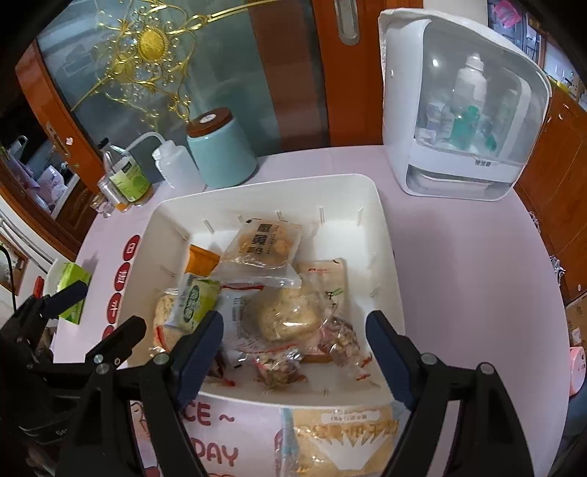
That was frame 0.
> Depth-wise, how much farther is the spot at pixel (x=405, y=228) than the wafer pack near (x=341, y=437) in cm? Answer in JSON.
{"estimate_cm": 14}
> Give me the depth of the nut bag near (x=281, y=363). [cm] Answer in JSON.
{"estimate_cm": 20}
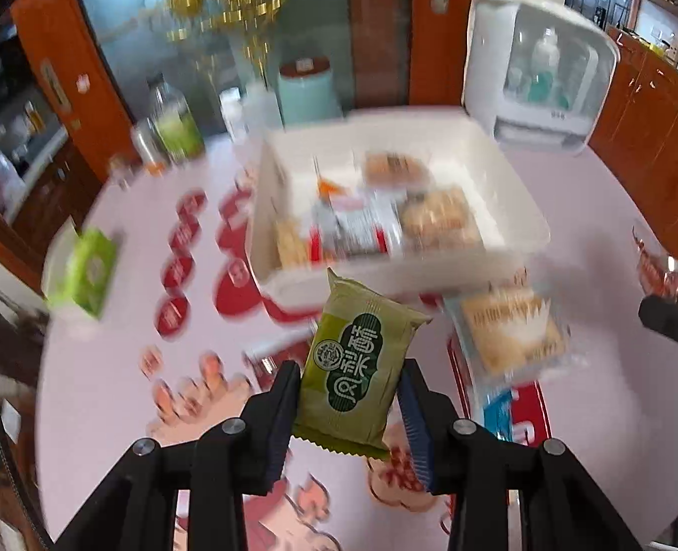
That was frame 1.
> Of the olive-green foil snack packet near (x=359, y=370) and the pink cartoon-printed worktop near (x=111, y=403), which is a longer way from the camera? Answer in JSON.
{"estimate": "pink cartoon-printed worktop"}
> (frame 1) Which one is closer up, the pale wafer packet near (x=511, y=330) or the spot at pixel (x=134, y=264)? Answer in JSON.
{"estimate": "pale wafer packet near (x=511, y=330)"}
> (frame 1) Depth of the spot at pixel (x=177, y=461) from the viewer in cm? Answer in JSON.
{"estimate_cm": 6}
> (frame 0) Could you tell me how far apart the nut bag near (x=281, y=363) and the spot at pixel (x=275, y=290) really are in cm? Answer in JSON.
{"estimate_cm": 8}
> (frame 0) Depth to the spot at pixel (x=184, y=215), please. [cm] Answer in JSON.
{"estimate_cm": 32}
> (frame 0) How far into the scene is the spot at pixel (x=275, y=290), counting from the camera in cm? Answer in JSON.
{"estimate_cm": 24}
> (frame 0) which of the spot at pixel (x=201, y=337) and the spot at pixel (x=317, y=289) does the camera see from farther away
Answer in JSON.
{"estimate": "spot at pixel (x=317, y=289)"}
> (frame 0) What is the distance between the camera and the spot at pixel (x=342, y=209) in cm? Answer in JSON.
{"estimate_cm": 30}
